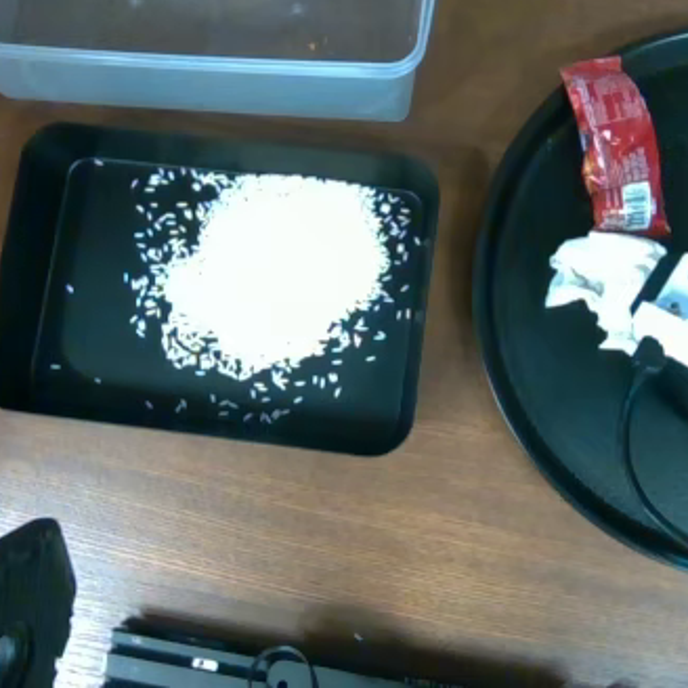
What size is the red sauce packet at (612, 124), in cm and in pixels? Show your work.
Actual size ~ 11.8 cm
Opposite edges: (599, 58), (635, 233)
Size in the image = sqrt((635 - 599)**2 + (233 - 58)**2) = 179 px
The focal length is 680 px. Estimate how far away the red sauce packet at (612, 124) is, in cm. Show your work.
Depth = focal length * actual size / size in the image = 680 * 11.8 / 179 = 44.8 cm
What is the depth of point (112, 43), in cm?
48.6
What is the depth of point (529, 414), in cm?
43.8
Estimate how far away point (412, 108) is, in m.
0.47
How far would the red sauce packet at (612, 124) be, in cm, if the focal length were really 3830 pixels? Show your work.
Depth = focal length * actual size / size in the image = 3830 * 11.8 / 179 = 252.5 cm
